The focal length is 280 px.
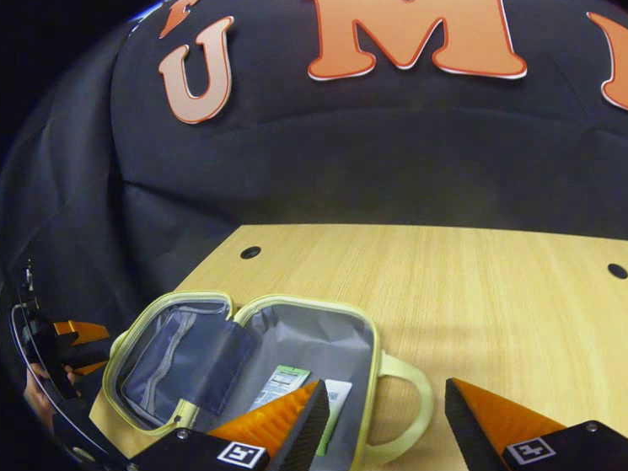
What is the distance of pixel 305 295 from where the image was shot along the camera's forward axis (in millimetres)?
467

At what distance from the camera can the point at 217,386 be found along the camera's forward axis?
268mm

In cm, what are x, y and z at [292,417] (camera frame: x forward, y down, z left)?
(9.6, 8.7, 1.4)

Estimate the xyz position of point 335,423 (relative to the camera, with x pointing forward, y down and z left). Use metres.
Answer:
(0.228, 0.219, -0.012)

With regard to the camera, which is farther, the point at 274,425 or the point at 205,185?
the point at 205,185

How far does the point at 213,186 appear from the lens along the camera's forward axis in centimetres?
68.8

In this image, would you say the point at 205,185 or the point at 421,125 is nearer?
the point at 421,125

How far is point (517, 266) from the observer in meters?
0.40

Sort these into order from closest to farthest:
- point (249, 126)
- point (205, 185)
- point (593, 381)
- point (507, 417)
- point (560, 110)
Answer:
point (507, 417)
point (593, 381)
point (560, 110)
point (249, 126)
point (205, 185)

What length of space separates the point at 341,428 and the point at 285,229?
1.773 ft

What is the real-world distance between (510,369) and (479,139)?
1.379 feet

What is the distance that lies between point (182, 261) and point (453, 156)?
2.592ft

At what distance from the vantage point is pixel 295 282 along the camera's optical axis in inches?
19.80

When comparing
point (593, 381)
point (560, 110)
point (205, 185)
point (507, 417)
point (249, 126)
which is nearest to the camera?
point (507, 417)

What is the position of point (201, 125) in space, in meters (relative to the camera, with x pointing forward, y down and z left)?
(0.573, -0.302, 0.274)

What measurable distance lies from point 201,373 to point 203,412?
52mm

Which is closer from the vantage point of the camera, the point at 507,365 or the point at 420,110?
the point at 507,365

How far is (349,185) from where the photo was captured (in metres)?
0.57

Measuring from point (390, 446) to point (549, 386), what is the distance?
0.723ft

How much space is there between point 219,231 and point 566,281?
852 millimetres

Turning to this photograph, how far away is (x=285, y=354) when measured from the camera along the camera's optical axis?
0.34 metres

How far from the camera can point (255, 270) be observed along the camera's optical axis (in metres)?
0.57

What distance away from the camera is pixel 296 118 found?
503mm
